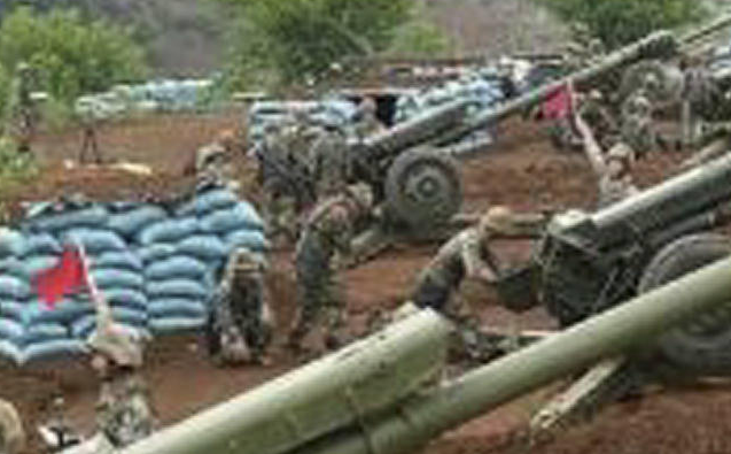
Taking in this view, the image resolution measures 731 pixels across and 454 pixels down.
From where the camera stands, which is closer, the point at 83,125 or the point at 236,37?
the point at 83,125

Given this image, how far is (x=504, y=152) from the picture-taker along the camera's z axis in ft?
91.3

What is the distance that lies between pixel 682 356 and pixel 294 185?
8824 millimetres

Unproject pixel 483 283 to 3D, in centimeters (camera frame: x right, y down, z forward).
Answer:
(70, 33, 1252)

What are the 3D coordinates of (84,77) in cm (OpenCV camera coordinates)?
(-606, -321, 4580)

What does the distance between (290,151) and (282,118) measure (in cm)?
452

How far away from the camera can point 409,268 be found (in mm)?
18741

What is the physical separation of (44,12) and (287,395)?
200 feet

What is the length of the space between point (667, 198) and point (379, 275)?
276 inches

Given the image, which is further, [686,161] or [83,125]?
[83,125]

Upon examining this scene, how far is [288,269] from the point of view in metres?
18.0

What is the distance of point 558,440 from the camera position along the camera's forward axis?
986 centimetres

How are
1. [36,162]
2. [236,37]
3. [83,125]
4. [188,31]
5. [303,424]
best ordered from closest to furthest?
[303,424], [36,162], [83,125], [236,37], [188,31]

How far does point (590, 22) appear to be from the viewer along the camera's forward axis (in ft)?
137

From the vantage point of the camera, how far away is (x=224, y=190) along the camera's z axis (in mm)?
14787

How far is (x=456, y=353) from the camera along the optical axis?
500 inches

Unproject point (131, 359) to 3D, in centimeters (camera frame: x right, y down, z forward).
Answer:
(-113, 64, 1022)

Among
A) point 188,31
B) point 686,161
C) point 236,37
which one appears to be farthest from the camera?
point 188,31

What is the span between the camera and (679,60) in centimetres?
2566

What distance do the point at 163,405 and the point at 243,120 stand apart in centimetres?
2218

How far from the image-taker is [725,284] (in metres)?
7.20

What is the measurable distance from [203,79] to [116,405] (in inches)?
1852
